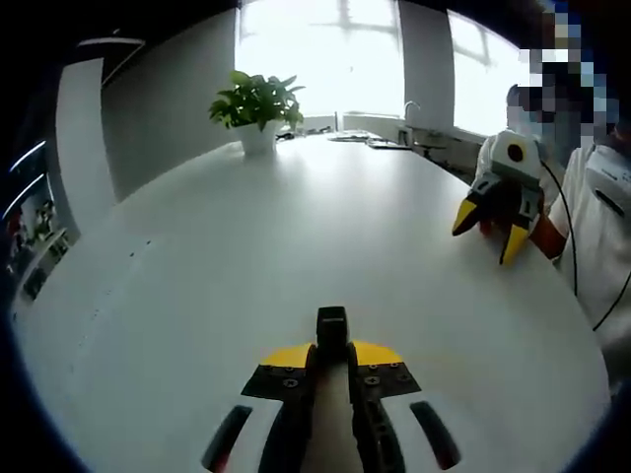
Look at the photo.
At what distance from the camera does the table at [296, 227] appear (centimetres)? Leave out the unit. 25.6
At what distance from the camera does pixel [192, 155] appear (centimetres)? Leave out the unit. 178.7
At what distance from the camera does pixel [476, 104] appear (centimetres)? Leave out the unit. 147.0
At what distance from the camera does pixel [333, 365] appear (centimetres)? Leave out the unit. 11.7
At what distance from the camera does pixel [177, 379] appear (centimetres)? Leave out the unit. 9.9
At what distance from the camera does pixel [450, 221] appear (centimetres)? Leave out the unit. 25.8
Depth to pixel [329, 140], please. [centimetres] Leave out the unit. 91.3
